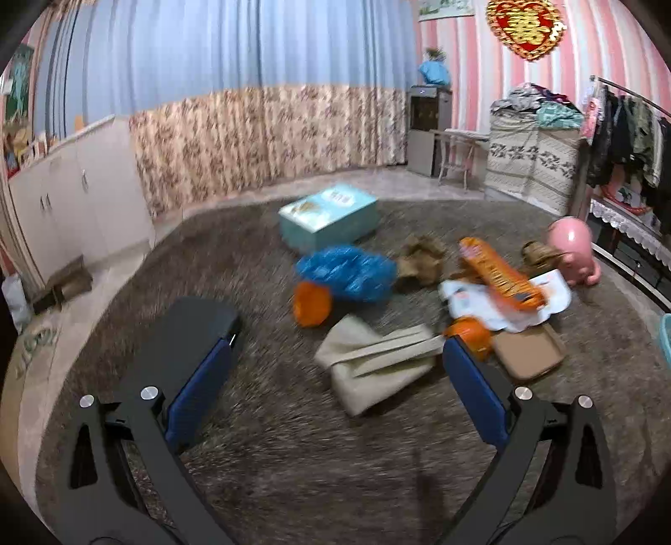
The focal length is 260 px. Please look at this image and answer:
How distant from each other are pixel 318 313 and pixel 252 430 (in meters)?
0.112

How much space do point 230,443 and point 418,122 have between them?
300.4 centimetres

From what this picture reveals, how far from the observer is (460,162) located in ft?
7.654

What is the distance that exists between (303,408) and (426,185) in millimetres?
2470

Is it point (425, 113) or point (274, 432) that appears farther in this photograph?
point (425, 113)

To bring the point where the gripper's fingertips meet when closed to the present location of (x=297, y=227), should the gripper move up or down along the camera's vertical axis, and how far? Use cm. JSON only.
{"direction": "up", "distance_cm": 8.1}

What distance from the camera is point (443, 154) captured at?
2368mm

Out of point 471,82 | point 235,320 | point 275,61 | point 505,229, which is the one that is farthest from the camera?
point 471,82

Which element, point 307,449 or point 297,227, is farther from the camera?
point 297,227

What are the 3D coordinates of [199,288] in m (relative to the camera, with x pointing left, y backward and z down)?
(0.154, -0.264, 0.024)

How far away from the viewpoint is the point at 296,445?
5.32 inches

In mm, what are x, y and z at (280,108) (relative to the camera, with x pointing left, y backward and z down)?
(492, -1971, -1415)

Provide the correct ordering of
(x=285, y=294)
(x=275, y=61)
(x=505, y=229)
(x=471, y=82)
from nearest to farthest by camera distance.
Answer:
(x=285, y=294)
(x=505, y=229)
(x=275, y=61)
(x=471, y=82)

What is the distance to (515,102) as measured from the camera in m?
1.288

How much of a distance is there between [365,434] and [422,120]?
9.637 ft

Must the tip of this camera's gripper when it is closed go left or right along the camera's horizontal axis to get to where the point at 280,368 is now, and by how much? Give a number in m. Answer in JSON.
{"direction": "left", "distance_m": 0.043}

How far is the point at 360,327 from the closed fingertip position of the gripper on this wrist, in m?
0.083

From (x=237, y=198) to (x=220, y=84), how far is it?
3.363 ft

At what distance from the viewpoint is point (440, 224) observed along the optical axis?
36.2 cm

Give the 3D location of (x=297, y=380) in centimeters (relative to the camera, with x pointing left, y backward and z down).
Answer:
(2.9, -18.0, 8.4)

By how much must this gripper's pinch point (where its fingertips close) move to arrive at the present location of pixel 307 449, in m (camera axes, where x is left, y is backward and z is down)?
(0.018, -0.002, 0.080)

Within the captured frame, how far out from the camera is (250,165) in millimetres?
2088

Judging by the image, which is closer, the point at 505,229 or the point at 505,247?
the point at 505,247

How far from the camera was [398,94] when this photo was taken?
2.360 metres

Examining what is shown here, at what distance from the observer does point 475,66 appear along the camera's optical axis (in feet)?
5.693

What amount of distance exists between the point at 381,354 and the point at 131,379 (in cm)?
20.6

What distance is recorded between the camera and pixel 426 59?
2064mm
